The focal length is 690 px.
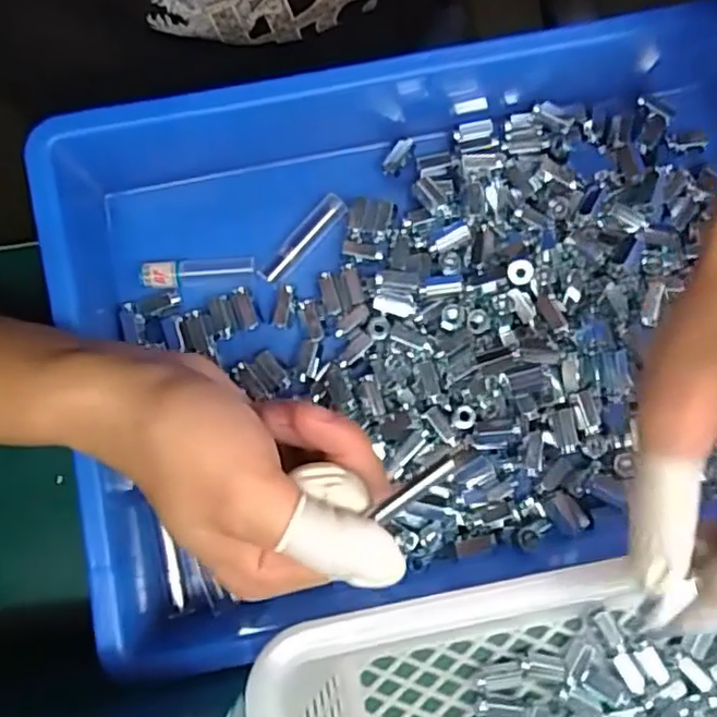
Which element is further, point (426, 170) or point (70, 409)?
point (426, 170)

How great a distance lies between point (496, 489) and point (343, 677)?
0.387ft

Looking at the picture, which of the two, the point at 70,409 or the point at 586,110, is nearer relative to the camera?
the point at 70,409

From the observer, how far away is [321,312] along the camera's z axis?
13.94 inches

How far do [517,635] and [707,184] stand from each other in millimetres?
249

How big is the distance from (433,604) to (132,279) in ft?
0.714

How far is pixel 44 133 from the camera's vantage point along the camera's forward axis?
0.998ft

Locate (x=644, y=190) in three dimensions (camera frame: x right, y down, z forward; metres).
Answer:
(0.143, -0.084, 0.346)

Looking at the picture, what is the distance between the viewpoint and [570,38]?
34.0 centimetres

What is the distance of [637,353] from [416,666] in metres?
0.186

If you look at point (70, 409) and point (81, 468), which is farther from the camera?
point (81, 468)

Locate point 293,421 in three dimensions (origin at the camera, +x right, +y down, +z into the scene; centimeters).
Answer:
(-2.3, 2.2, 24.4)

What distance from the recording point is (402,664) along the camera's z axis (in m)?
0.339

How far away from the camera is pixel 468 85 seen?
0.357 m

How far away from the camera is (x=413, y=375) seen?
1.115 feet

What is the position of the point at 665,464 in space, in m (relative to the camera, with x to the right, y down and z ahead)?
(0.095, 0.033, 0.215)

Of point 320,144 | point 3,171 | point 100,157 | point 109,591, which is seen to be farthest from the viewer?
point 3,171

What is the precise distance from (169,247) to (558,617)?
27.5 centimetres

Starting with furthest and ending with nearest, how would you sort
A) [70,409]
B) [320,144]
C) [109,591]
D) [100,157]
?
1. [320,144]
2. [100,157]
3. [109,591]
4. [70,409]

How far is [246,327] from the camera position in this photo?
0.353 m

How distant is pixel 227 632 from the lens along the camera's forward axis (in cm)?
32.2

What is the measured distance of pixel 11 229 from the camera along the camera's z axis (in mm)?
572

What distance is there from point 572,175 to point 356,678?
0.890 feet
